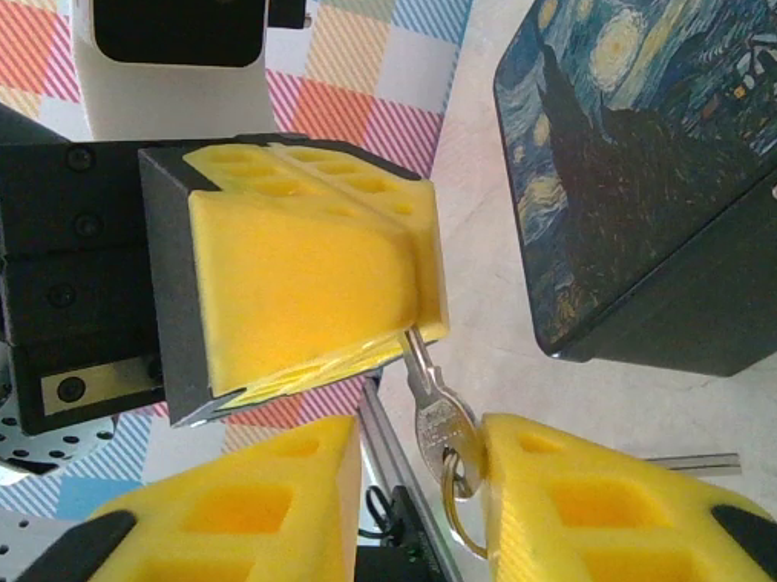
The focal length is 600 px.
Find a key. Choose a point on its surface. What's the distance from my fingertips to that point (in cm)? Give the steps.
Where the fingertips would meet: pixel (417, 444), depth ~ 9.3 cm
Key: pixel (448, 431), depth ~ 8.8 cm
Ahead = object depth - fingertip depth = 8.8 - 9.3 = -0.5 cm
Right of the fingertips ~ 0.4 cm
Down from the fingertips ~ -0.4 cm
Total distance = sqrt(ahead**2 + right**2 + down**2) = sqrt((-0.5)**2 + 0.4**2 + (-0.4)**2) = 0.8 cm
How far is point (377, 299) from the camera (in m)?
0.09
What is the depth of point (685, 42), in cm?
18.8
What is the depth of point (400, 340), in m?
0.10
